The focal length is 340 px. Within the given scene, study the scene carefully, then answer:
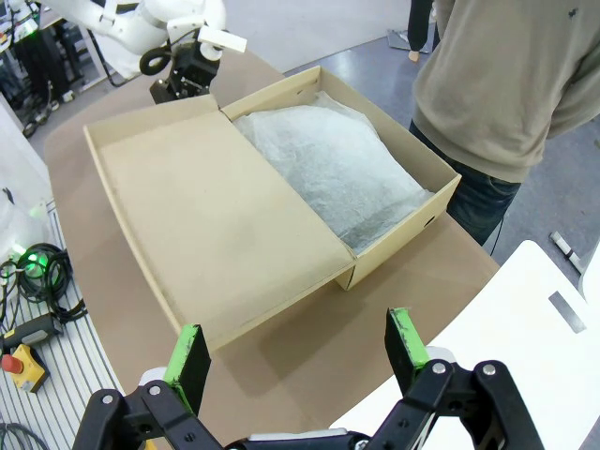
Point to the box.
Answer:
[431, 201]

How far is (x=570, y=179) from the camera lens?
1.65m

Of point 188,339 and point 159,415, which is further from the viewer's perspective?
point 188,339

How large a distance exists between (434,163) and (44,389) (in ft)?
2.90

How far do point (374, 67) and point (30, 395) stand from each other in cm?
257.7

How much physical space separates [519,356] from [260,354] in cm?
36.3

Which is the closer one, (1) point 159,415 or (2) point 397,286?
(1) point 159,415

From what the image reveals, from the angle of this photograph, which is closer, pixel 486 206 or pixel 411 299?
pixel 411 299

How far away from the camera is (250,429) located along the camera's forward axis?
1.311 ft

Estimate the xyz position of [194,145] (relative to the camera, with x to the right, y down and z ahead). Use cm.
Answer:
(-15.3, -12.5, 46.1)

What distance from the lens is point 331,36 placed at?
7.985 feet

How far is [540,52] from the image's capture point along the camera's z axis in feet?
1.22

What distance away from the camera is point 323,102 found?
578mm

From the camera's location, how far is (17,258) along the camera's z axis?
599 millimetres

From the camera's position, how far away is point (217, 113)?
52.0 centimetres

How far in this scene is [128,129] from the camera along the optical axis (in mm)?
441

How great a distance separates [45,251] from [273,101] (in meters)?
0.63

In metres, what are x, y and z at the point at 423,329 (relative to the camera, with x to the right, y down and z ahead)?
(0.179, 0.141, 0.461)
